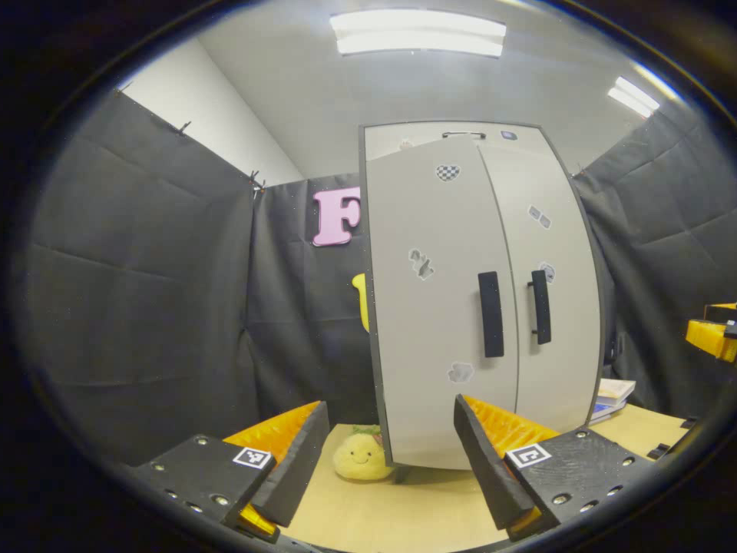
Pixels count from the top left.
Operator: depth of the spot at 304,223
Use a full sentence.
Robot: The camera is separated from the spot at 304,223 by 116.9 cm.
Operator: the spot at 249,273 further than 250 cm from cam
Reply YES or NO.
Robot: NO
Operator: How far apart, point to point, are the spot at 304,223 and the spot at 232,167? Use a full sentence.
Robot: The direct distance between the spot at 304,223 and the spot at 232,167 works out to 54.6 cm.
